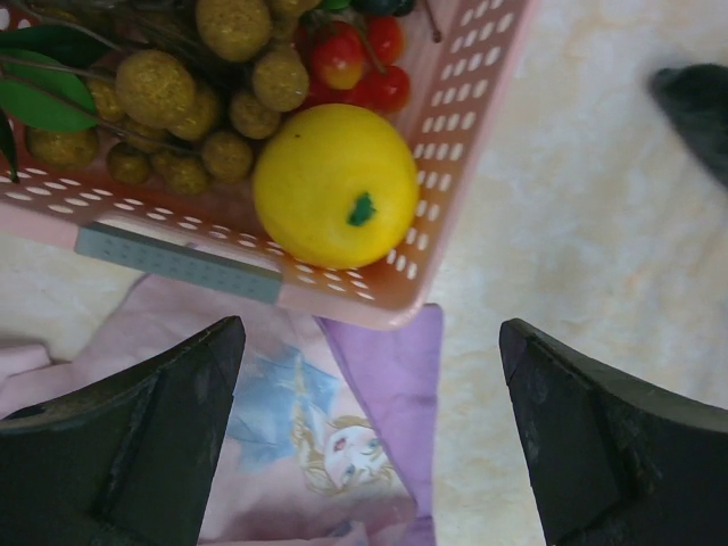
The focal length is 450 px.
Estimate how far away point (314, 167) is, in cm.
18.7
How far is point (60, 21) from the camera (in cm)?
15.6
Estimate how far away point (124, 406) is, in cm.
8.0
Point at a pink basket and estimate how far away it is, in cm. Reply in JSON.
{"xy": [461, 74], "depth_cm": 22.4}
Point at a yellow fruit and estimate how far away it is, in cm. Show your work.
Pixel: (334, 179)
Edges: (278, 133), (398, 241)
Size in the image = √((398 - 278)² + (241 - 133)²) = 161 px
Physical size ≈ 7.3 cm
Distance from the camera = focal length × physical size / size in the image = 450 × 7.3 / 161 = 20.4 cm
